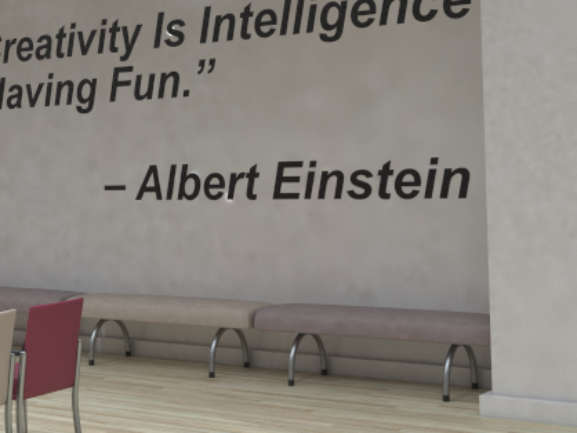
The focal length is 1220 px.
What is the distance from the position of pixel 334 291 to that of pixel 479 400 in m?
1.81

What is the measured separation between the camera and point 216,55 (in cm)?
975

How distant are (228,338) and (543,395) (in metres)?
2.94

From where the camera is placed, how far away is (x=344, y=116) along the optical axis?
9.21 meters

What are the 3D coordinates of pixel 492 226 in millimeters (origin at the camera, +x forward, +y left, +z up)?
(7789, -1241, -59)

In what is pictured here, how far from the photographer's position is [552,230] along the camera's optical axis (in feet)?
24.9

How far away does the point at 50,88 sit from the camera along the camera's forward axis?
35.0ft

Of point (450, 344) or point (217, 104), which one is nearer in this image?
point (450, 344)

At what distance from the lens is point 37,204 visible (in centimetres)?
1081

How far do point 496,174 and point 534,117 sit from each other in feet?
1.37

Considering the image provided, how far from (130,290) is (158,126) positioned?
1.42 metres

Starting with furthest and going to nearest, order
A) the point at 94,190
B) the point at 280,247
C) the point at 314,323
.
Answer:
the point at 94,190 → the point at 280,247 → the point at 314,323

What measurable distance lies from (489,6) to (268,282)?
9.80 feet

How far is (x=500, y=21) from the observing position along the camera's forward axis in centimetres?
768

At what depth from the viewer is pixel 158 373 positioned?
9.45m

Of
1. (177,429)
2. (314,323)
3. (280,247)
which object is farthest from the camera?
(280,247)

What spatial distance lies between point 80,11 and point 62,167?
1377 millimetres

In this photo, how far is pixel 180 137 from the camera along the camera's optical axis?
998 cm

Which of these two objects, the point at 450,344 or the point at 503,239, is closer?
the point at 503,239

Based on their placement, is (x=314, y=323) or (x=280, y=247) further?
(x=280, y=247)

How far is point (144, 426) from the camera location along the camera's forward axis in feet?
24.9

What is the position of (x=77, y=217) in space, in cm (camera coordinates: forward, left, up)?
(1058, 183, -1)

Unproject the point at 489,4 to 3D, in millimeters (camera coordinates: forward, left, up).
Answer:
(7705, -1224, 1307)
